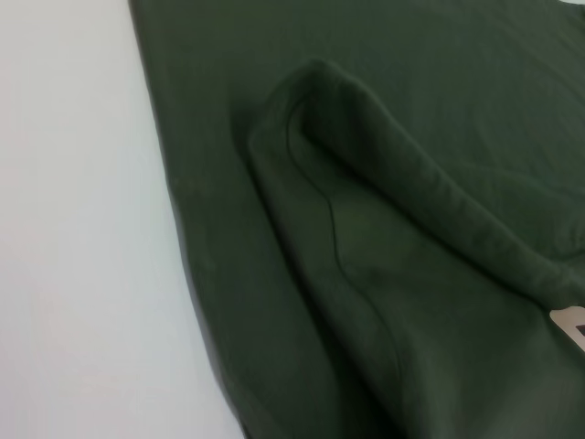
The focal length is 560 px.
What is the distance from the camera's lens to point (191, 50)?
29.1cm

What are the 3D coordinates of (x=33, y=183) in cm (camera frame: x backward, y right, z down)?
(-21.4, -9.6, -1.5)

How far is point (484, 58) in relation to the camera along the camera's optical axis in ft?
1.465

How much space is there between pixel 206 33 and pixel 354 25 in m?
0.122

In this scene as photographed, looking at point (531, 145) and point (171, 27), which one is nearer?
point (171, 27)

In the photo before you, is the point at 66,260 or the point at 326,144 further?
the point at 326,144

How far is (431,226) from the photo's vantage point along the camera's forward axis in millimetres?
307

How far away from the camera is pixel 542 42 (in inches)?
20.34

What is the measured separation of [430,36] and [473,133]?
91 millimetres

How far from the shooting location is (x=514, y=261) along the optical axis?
0.316 m

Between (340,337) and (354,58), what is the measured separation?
0.197 meters

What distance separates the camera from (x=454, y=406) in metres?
0.249

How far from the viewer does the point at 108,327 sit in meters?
0.200

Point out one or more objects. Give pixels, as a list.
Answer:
- cloth (384, 274)

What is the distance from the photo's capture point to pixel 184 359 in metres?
0.207

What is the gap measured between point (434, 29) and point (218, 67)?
0.212 m

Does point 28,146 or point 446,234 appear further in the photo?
point 446,234

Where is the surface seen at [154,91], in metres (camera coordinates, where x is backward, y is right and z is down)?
(-0.265, -0.062, -0.063)
